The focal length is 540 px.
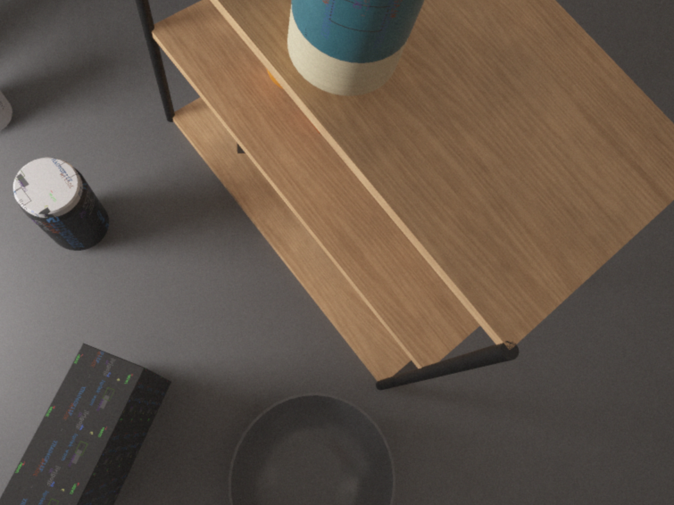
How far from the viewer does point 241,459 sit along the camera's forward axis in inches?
25.36

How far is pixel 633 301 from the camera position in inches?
32.78

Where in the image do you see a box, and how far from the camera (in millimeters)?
[84, 441], 486 millimeters

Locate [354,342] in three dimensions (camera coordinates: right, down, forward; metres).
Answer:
(0.024, 0.121, 0.735)

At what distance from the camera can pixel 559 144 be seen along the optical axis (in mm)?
431

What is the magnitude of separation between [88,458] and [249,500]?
0.230m

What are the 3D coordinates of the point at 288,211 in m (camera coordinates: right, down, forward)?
(-0.069, -0.059, 0.776)

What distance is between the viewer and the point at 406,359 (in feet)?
2.426

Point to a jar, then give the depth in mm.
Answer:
(61,203), 604 mm

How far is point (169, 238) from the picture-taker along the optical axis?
2.454 feet

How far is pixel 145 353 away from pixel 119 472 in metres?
0.152

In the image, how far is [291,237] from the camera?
76.5cm

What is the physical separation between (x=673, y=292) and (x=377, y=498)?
56.2 cm

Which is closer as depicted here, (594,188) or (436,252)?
(436,252)

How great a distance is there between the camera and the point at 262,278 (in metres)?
0.752

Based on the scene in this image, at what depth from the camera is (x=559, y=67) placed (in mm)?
454

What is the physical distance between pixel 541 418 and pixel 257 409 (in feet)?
1.282
